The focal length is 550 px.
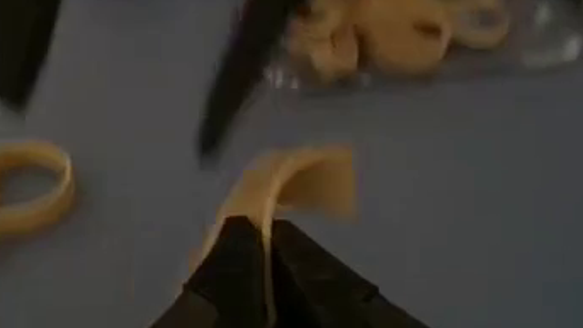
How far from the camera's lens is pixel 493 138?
338 millimetres

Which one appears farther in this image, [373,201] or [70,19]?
[70,19]

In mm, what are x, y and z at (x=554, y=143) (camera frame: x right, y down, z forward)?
(150, -12, 337)

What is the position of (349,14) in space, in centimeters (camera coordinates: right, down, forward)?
(3.6, -9.7, 36.3)

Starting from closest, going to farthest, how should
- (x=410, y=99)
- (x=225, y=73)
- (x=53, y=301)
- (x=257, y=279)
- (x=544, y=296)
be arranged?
(x=257, y=279), (x=225, y=73), (x=53, y=301), (x=544, y=296), (x=410, y=99)

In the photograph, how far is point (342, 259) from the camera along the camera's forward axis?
0.893ft

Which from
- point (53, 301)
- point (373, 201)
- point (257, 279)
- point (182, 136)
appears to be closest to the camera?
point (257, 279)

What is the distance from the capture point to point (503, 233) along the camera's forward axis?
0.290 meters

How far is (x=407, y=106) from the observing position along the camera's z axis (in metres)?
0.355

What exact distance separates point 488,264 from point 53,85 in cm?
28.2

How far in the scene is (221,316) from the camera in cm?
6.7

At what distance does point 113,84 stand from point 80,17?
0.094 meters

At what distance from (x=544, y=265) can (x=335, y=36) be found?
17.9 cm

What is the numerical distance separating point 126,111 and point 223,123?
23.2 cm

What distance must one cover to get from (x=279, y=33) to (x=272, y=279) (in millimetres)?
61

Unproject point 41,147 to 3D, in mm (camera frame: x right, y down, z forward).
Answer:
(-140, -9, 294)

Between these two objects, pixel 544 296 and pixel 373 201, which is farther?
pixel 373 201

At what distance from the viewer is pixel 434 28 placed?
0.391 metres

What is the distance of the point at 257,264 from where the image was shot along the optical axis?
0.084 metres

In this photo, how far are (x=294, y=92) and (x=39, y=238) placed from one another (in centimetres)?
18.0

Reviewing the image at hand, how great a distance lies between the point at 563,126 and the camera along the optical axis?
0.348 m

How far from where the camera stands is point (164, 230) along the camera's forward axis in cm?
27.7
